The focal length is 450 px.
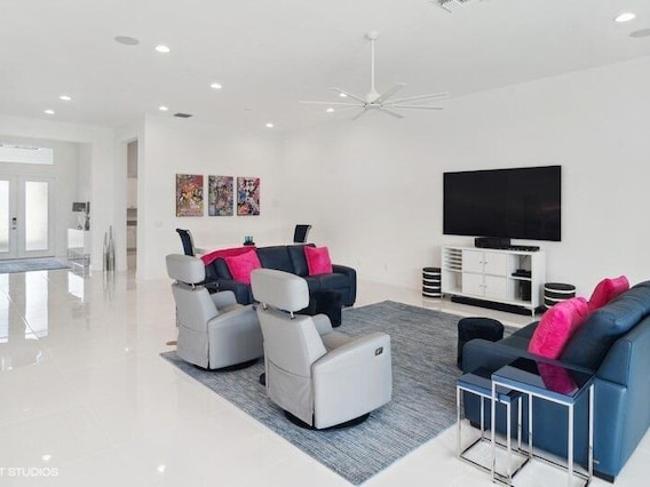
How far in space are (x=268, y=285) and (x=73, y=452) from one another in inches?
59.0

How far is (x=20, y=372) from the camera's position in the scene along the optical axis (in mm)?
3955

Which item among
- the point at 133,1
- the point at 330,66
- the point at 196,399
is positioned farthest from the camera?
the point at 330,66

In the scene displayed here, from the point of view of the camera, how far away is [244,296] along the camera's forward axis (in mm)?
5437

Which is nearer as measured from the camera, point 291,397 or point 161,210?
point 291,397

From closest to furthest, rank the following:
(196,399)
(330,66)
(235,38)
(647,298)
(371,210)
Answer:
(647,298) < (196,399) < (235,38) < (330,66) < (371,210)

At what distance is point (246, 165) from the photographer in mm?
10289

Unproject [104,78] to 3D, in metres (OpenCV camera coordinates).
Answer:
(-3.08, -2.31, 6.34)

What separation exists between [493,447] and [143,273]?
797 centimetres

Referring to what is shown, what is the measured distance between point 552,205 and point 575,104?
133 cm

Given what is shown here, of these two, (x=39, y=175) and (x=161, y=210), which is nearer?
(x=161, y=210)

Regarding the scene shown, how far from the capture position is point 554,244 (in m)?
6.22

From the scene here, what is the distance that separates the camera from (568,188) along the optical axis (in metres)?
6.06

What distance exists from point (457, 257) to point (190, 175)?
5.60 meters

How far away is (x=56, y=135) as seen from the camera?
943 cm

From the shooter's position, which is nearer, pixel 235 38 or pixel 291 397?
pixel 291 397

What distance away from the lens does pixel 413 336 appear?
5.10m

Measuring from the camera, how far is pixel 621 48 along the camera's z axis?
509cm

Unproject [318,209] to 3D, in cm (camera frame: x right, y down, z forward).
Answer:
(-14, -74, 998)

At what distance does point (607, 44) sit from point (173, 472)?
5.76 meters

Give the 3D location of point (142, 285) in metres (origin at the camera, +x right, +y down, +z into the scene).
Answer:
(-3.35, 0.77, 8.34)

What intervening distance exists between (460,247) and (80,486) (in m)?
5.78

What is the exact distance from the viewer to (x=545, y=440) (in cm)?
262
